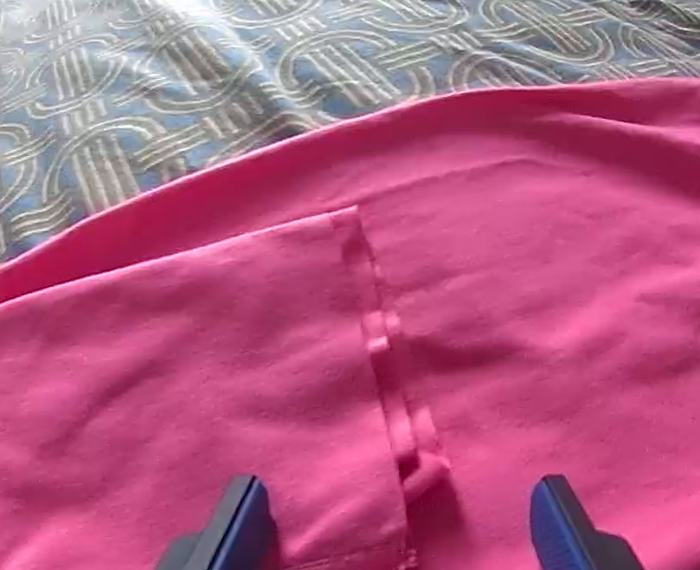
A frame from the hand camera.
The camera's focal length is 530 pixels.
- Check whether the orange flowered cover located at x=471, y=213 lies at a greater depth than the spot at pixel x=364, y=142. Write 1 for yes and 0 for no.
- I can't see the orange flowered cover here.
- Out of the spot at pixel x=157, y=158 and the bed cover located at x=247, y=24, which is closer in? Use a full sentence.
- Of the spot at pixel x=157, y=158 and the bed cover located at x=247, y=24, nearest the camera position is the spot at pixel x=157, y=158.
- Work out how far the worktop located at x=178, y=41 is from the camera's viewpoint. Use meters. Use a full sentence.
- This photo doesn't show any worktop.
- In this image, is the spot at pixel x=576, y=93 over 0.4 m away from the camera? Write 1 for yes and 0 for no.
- 0
